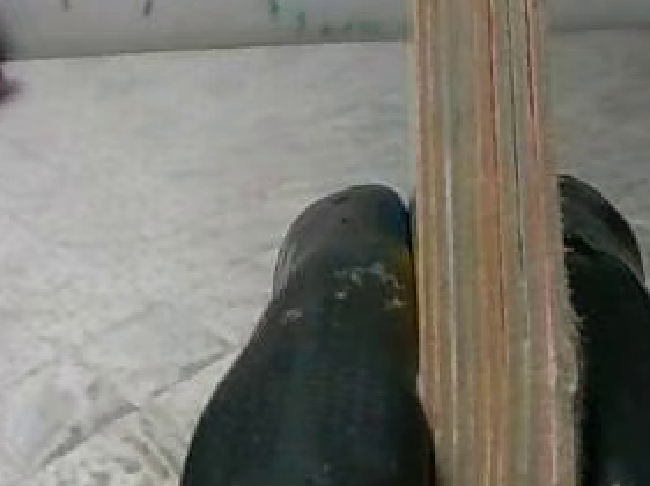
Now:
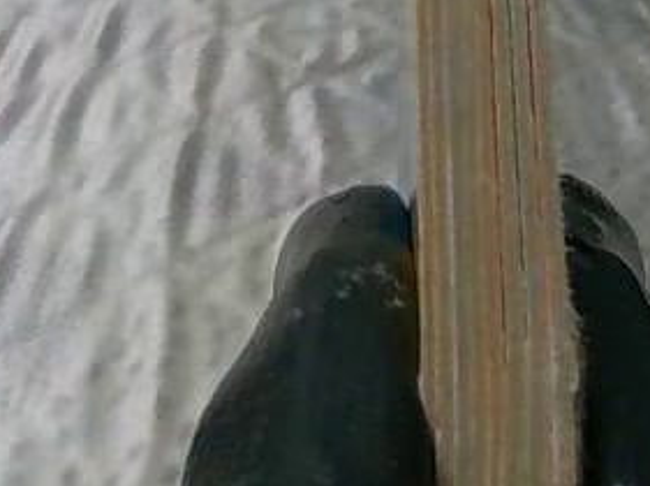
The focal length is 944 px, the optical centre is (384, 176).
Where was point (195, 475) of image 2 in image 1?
on the gripper
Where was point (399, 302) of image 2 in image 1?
on the gripper
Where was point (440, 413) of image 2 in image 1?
on the gripper
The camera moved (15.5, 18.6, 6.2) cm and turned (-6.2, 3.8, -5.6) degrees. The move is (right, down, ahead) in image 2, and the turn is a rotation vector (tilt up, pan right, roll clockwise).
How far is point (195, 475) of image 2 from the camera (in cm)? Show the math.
Same point in image 1: it moves with the camera, so can't triangulate
Depth ~ 6.5 cm
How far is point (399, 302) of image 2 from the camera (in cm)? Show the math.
Same point in image 1: it moves with the camera, so can't triangulate
Depth ~ 6.9 cm
